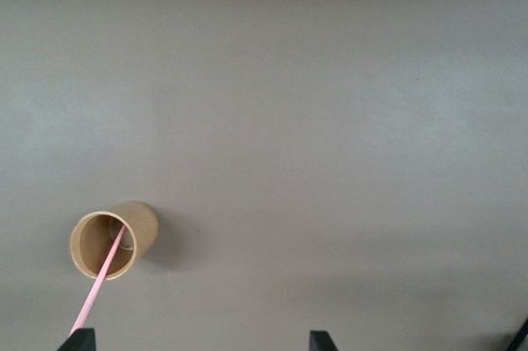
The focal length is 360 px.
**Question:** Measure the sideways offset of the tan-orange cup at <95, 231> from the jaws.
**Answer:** 161 millimetres to the left.

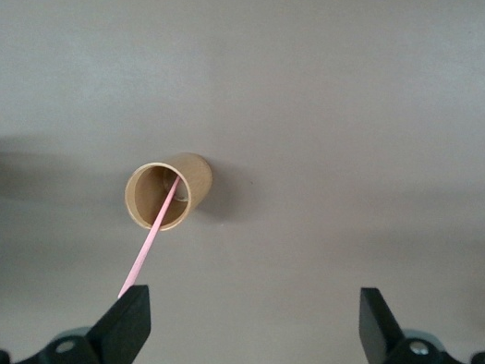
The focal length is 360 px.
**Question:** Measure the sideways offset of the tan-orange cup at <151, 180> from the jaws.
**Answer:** 159 millimetres to the left.

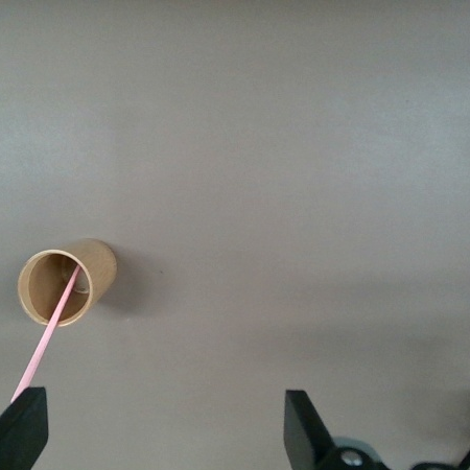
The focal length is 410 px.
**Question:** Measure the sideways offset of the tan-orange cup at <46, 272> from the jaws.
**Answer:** 161 millimetres to the left.

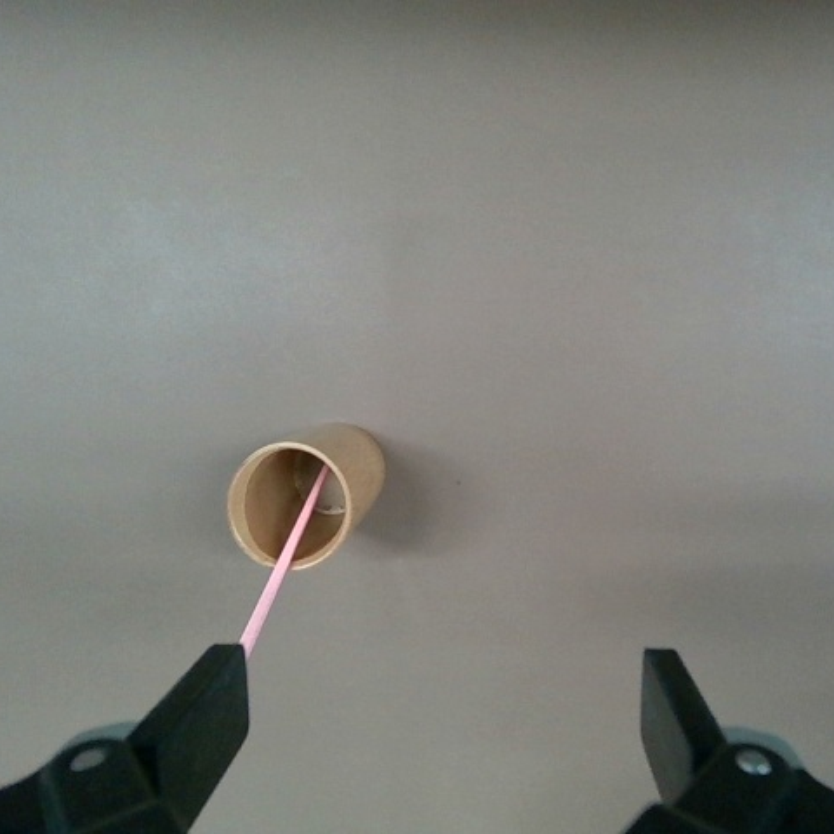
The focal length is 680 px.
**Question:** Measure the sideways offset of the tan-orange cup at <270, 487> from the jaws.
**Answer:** 144 millimetres to the left.

